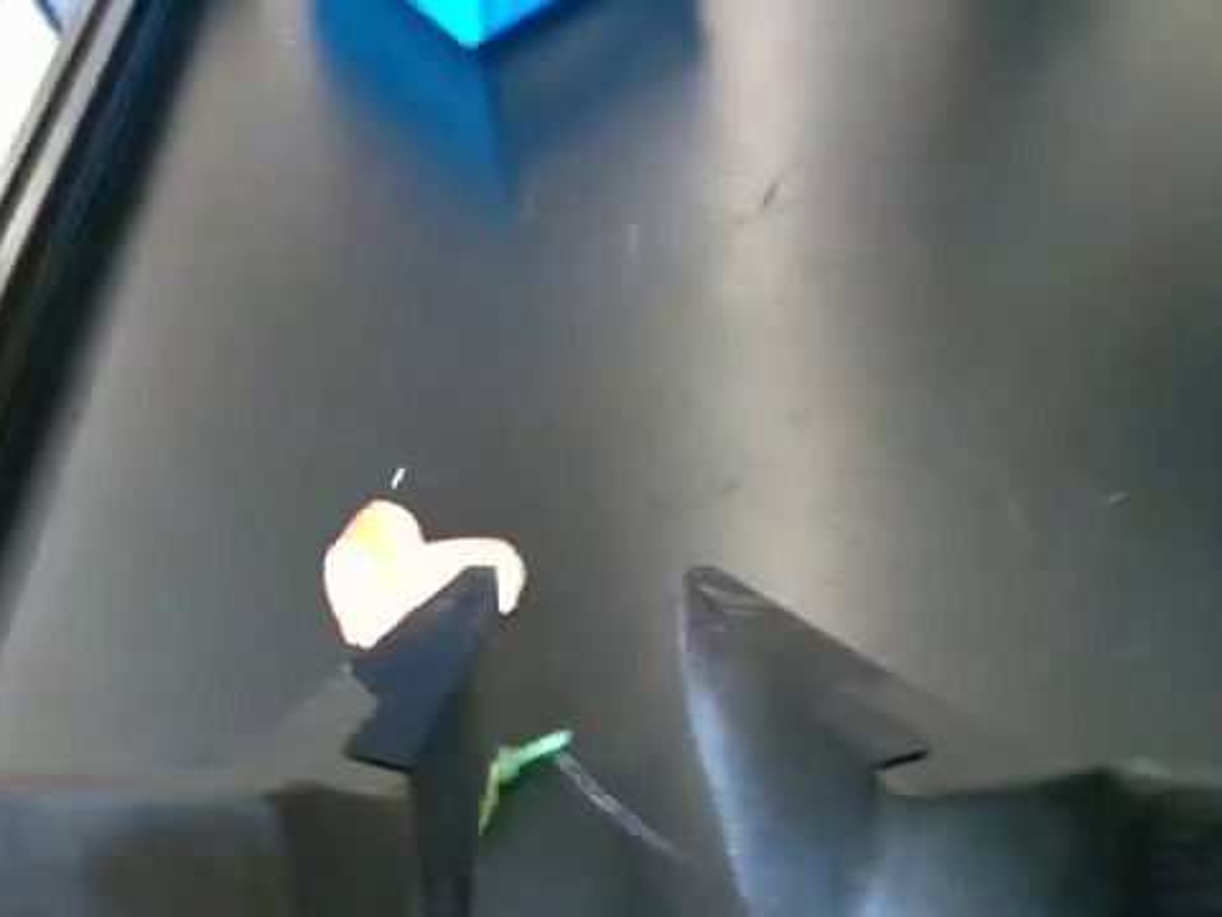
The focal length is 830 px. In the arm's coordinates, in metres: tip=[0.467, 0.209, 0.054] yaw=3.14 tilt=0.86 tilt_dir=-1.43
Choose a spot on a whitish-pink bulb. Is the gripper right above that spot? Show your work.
Whitish-pink bulb: pixel (413, 566)
Spot straight below the gripper: (627, 703)
Gap right in the picture: about -0.042 m
Gap up in the picture: about 0.027 m
Picture right, in the arm's axes = (cos(yaw), sin(yaw)) = (cos(3.14), sin(3.14)) = (-1.000, 0.002)
Picture up, in the arm's axes = (-sin(yaw), cos(yaw)) = (-0.002, -1.000)
Move = gap right * picture right + gap up * picture up = -0.042 * (-1.000, 0.002) + 0.027 * (-0.002, -1.000) = (0.042, -0.027) m
New position = tip + move = (0.467, 0.209) + (0.042, -0.027) = (0.509, 0.182) m
Distance to move = sqrt(0.042^2 + (-0.027)^2) = 0.050 m
Lined up (within 0.02 m)? 0.050 >= 0.02, so no
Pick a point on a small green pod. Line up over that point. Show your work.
Small green pod: pixel (520, 760)
Spot straight below the gripper: (627, 703)
Gap right in the picture: about -0.021 m
Gap up in the picture: about -0.010 m
Picture right, in the arm's axes = (cos(yaw), sin(yaw)) = (cos(3.14), sin(3.14)) = (-1.000, 0.002)
Picture up, in the arm's axes = (-sin(yaw), cos(yaw)) = (-0.002, -1.000)
Move = gap right * picture right + gap up * picture up = -0.021 * (-1.000, 0.002) + (-0.010) * (-0.002, -1.000) = (0.021, 0.010) m
New position = tip + move = (0.467, 0.209) + (0.021, 0.010) = (0.488, 0.219) m
Distance to move = sqrt(0.021^2 + 0.010^2) = 0.023 m
Lined up before the move (within 0.02 m)? 0.023 >= 0.02, so no
